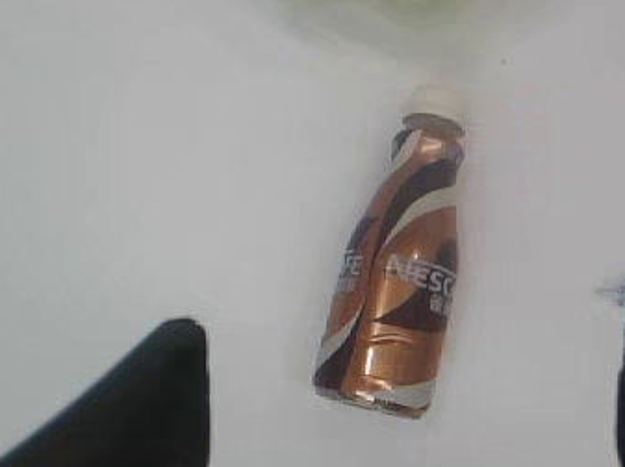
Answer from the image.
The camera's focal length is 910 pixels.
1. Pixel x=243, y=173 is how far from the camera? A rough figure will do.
0.50 m
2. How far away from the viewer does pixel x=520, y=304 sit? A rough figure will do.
0.48 m
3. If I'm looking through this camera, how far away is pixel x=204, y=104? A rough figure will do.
0.51 m
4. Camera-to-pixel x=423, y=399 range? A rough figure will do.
0.43 m
